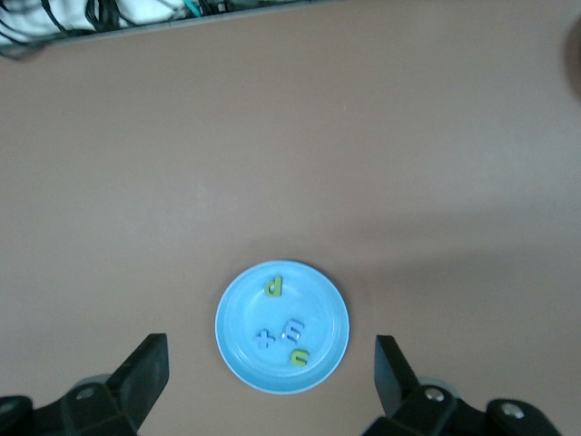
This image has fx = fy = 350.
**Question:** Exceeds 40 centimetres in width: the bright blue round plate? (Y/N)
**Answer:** N.

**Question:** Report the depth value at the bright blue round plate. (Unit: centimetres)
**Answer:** About 54.4 centimetres.

